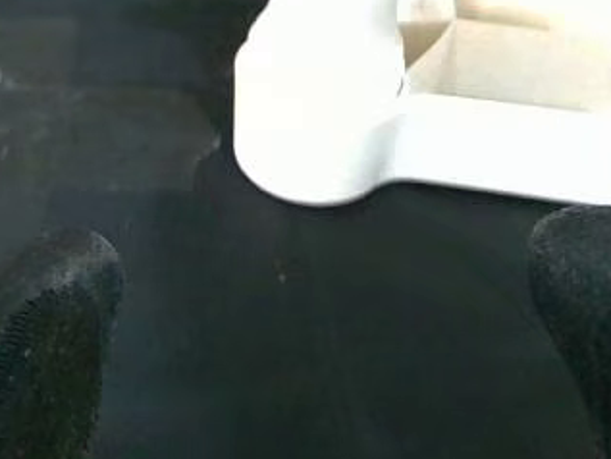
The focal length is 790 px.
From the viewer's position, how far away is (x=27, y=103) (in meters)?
0.29

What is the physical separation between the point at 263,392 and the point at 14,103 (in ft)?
0.49

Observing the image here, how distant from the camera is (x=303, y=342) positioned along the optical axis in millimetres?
228

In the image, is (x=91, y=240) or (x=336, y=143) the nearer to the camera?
(x=91, y=240)

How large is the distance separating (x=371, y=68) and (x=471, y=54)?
0.326 feet

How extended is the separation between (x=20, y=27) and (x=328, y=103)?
157mm

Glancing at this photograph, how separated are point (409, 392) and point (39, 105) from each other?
0.557 ft

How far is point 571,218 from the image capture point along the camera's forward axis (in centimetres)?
9.9

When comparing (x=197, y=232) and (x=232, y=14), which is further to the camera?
(x=232, y=14)

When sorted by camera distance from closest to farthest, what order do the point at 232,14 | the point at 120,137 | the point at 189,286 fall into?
the point at 189,286
the point at 120,137
the point at 232,14

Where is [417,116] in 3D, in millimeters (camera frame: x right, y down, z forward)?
(36, -37, 255)

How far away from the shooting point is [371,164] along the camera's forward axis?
0.854 feet

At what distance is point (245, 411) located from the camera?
211 millimetres

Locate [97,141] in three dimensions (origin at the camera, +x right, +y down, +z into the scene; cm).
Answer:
(-7.4, -3.1, 27.7)

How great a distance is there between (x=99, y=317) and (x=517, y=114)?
192 mm

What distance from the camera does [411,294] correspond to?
0.24 m

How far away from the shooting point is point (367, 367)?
0.738 feet

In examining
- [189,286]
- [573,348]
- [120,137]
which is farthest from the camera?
[120,137]

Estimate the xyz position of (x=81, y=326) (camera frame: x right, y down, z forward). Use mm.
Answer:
(-24, 11, 86)

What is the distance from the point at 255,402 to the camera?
213 millimetres

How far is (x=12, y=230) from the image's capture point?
0.24 m

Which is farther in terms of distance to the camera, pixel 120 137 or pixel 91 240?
pixel 120 137

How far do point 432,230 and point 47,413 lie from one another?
0.20 metres
